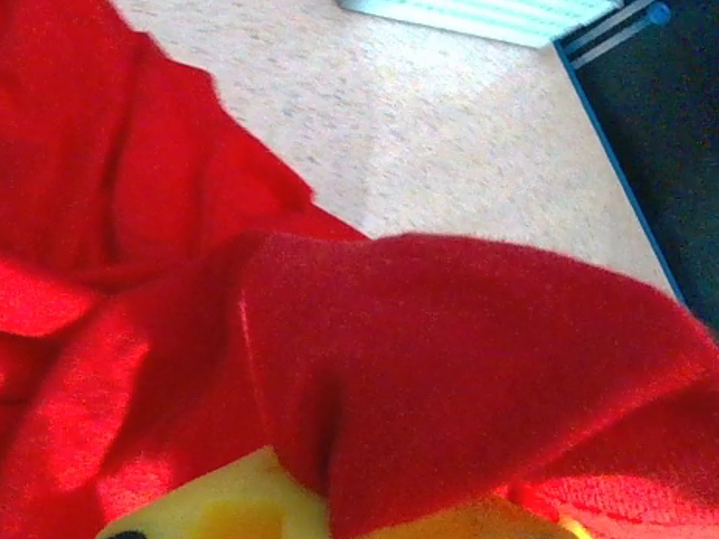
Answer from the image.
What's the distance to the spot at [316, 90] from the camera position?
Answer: 38.3 cm
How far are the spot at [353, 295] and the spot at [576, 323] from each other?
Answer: 3.1 cm
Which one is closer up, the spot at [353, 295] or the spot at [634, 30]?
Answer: the spot at [353, 295]
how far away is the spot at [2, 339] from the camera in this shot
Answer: 18.6 cm
